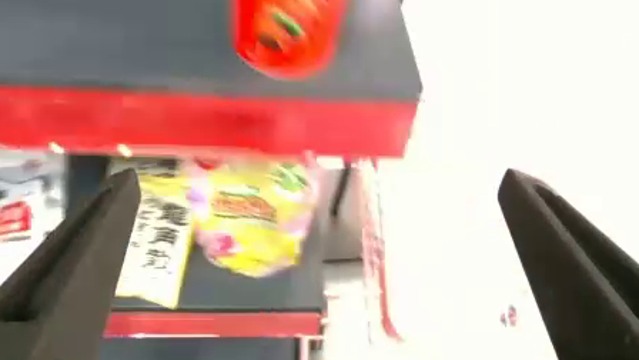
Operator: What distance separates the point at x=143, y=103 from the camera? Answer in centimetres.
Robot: 28.0
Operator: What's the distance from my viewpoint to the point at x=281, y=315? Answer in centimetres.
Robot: 62.8
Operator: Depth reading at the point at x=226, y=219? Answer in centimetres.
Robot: 57.3
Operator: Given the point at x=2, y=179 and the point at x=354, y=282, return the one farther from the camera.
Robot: point at x=354, y=282
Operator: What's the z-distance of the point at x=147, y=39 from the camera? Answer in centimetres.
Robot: 29.6
